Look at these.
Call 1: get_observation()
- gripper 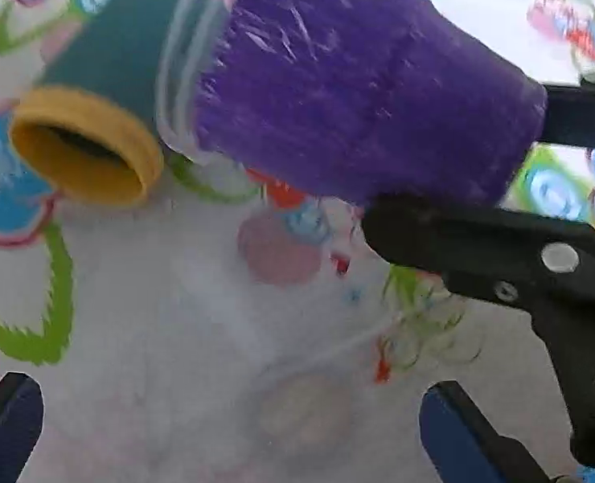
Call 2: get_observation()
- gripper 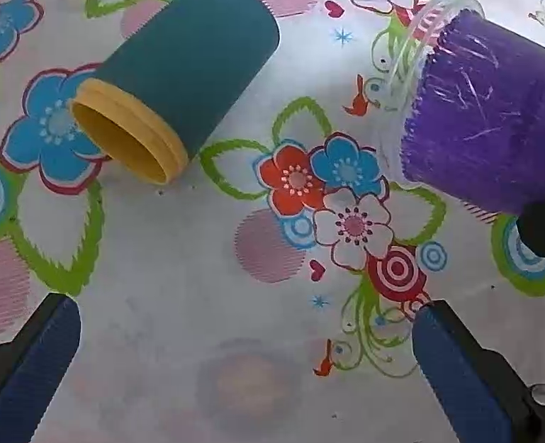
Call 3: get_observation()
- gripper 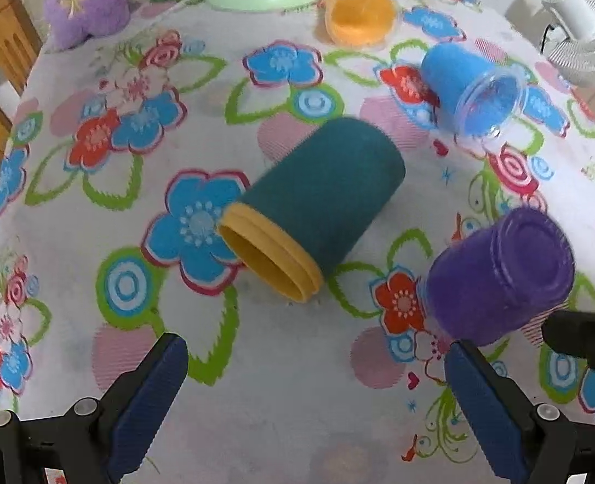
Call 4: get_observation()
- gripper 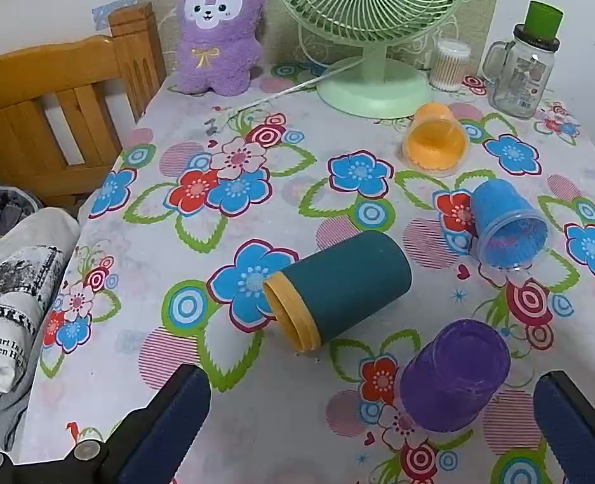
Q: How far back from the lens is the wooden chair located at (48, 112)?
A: 68.5 centimetres
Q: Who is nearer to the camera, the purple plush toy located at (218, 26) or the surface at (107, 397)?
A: The surface at (107, 397)
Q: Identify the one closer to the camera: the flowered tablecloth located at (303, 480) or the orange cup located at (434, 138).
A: The flowered tablecloth
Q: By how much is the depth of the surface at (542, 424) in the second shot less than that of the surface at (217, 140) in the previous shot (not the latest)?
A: 18.9 centimetres
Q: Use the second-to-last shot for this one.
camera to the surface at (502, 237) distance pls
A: 13.4 centimetres
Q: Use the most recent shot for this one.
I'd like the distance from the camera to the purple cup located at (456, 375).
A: 21.2 centimetres
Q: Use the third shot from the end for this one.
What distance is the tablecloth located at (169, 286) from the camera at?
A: 20.8 centimetres
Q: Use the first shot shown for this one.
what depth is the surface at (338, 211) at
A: 21.7 centimetres
